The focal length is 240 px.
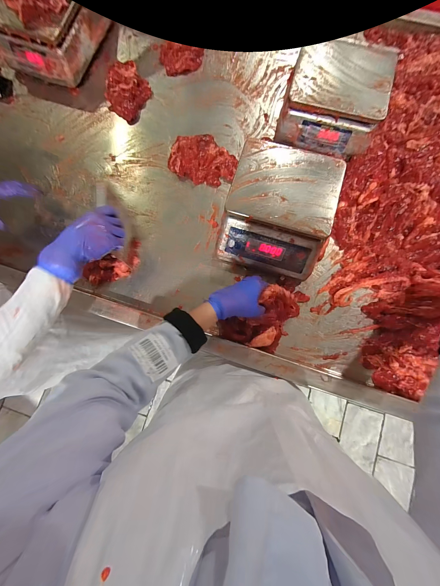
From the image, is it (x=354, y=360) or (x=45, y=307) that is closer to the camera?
(x=45, y=307)

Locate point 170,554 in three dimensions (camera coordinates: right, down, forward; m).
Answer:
(-0.026, 0.138, 0.125)

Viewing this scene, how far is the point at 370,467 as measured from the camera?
1.178 m

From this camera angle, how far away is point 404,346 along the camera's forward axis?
51.4 cm

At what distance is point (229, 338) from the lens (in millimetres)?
513

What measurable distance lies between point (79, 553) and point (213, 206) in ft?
1.988

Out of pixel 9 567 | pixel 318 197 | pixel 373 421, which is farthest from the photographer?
pixel 373 421

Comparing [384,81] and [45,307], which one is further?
[384,81]

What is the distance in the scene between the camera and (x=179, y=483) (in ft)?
0.542

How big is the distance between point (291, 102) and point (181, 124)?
12.05 inches

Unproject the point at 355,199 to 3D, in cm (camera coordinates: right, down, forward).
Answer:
(33.6, -23.1, 58.8)

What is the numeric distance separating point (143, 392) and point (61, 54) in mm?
866

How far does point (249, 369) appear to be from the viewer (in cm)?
50.9

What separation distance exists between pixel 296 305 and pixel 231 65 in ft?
2.352

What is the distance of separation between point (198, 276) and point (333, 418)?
3.839 feet

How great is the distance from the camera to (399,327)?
518 millimetres

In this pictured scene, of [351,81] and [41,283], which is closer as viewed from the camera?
[41,283]

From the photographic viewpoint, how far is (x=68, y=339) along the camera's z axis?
671 mm

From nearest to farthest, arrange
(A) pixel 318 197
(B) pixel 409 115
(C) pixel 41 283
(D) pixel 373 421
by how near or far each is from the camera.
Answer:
(C) pixel 41 283 → (A) pixel 318 197 → (B) pixel 409 115 → (D) pixel 373 421

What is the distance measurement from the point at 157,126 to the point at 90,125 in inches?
7.61

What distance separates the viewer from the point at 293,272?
542 mm

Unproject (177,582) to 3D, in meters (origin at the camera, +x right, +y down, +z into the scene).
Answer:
(-0.021, 0.140, 0.115)

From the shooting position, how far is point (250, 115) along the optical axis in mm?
663
